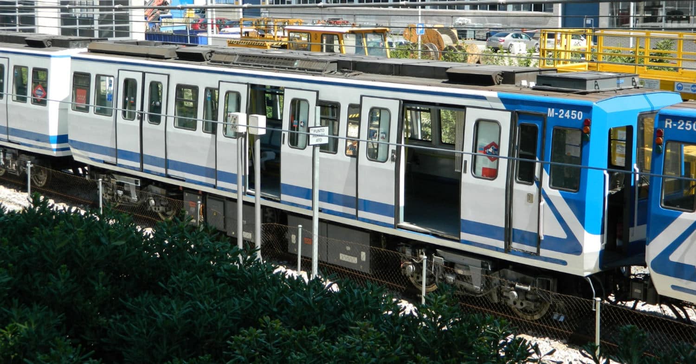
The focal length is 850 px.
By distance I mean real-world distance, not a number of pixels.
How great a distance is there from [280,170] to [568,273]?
16.5 ft

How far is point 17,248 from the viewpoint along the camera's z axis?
6.61 m

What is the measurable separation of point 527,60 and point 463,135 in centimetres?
1610

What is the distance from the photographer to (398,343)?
5.14 metres

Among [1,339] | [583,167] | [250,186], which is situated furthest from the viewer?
[250,186]

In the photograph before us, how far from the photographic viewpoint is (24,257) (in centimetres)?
653

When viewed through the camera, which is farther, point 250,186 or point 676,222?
point 250,186

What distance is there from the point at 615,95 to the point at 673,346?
6.18m

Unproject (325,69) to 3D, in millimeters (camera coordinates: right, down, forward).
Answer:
(-360, -1759, 13383)

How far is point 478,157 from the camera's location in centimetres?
1122

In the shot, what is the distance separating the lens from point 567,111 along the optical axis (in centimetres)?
1016

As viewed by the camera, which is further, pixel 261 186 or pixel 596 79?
pixel 261 186

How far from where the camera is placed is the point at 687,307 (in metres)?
10.9

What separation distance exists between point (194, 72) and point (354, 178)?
4.05m

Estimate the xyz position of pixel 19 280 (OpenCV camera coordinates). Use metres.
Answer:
(-2.37, 0.71, 6.15)

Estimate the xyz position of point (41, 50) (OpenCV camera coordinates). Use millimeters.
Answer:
(-6827, -2921, 19000)

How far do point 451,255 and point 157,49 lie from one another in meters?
7.48

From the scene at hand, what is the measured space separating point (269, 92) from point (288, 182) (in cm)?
270

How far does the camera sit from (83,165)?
20078 millimetres

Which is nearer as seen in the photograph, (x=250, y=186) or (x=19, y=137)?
(x=250, y=186)

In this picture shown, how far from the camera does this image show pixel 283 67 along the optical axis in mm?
13906

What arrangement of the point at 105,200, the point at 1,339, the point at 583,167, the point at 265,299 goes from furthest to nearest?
1. the point at 105,200
2. the point at 583,167
3. the point at 265,299
4. the point at 1,339

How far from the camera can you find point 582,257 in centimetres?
1016
